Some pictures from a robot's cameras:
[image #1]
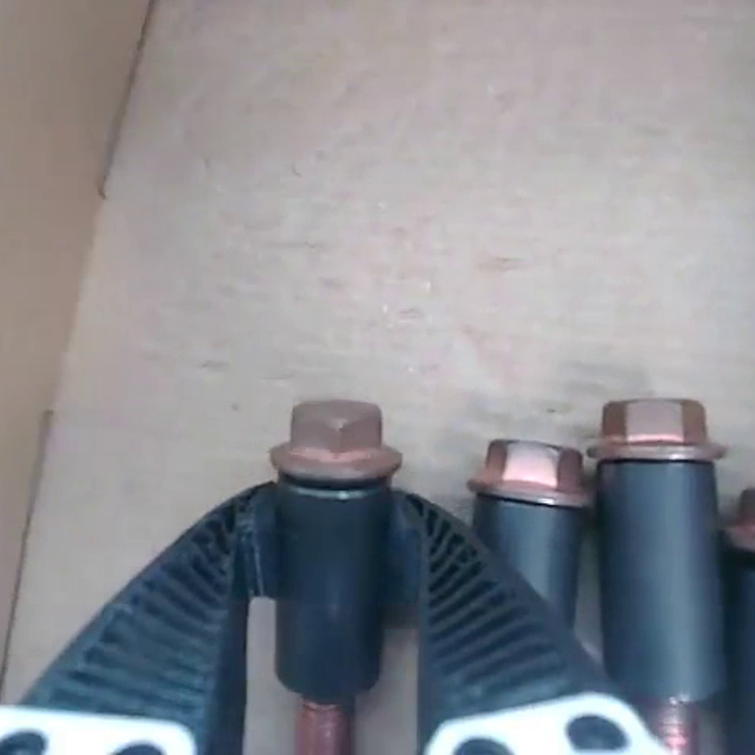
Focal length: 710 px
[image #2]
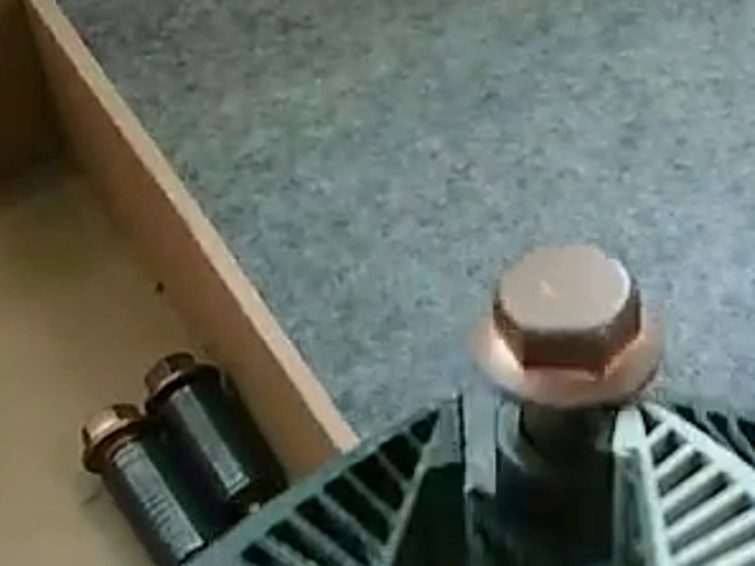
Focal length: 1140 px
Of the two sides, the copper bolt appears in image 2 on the right.
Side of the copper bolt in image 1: right.
